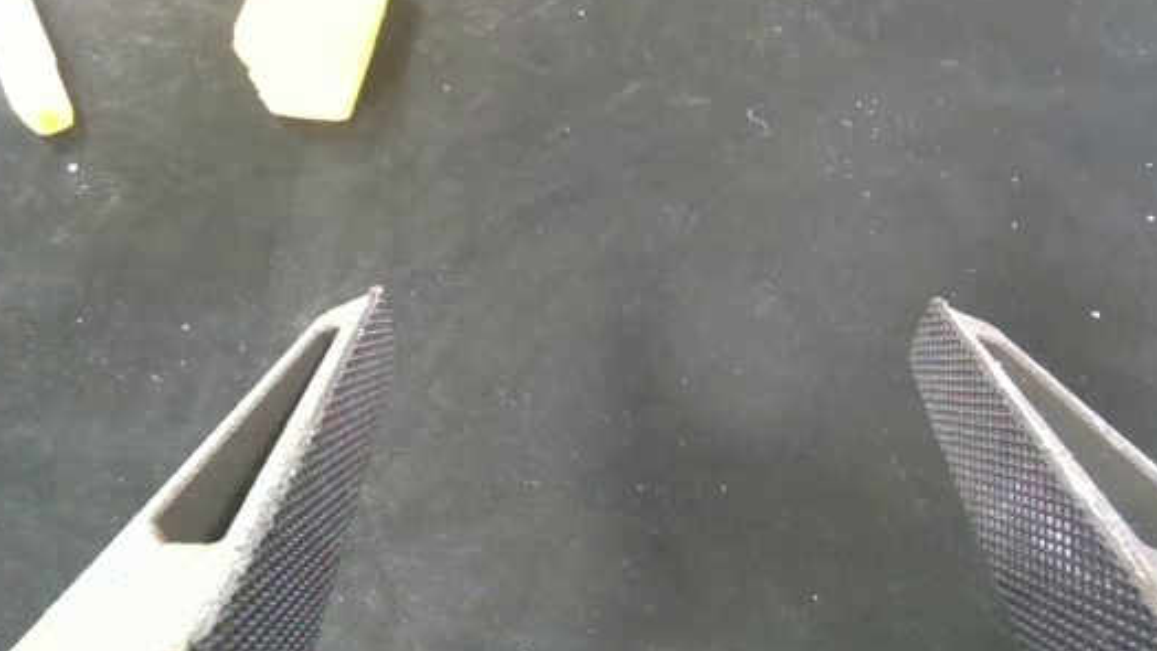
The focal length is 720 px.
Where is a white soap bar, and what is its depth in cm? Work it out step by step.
Position in the image: (312, 9)
Opposite edges: (243, 7), (372, 46)
Apparent span = √((372 - 243)² + (46 - 7)²) = 135 px
Physical span ≈ 4.2 cm
Distance from the camera = focal length · physical span / apparent span = 720 · 4.2 / 135 = 22.4 cm
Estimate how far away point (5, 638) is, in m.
0.18
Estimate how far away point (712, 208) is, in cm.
23.2
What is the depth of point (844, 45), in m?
0.26
